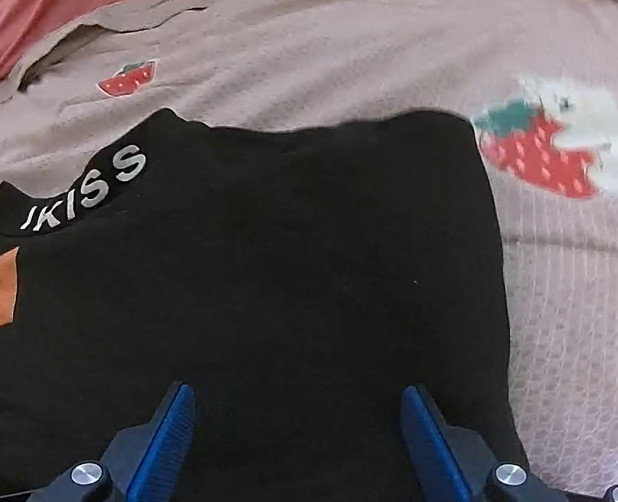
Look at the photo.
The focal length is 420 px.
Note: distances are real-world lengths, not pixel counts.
Between point (261, 156) and point (76, 252), the distance is 9.8 cm.
Straight-line distance, point (524, 139) to point (571, 291): 7.9 cm.
The Euclidean distance from point (267, 338) to point (225, 65) measures 20.7 cm.
As for point (76, 252) and point (225, 65), the farther away is point (225, 65).
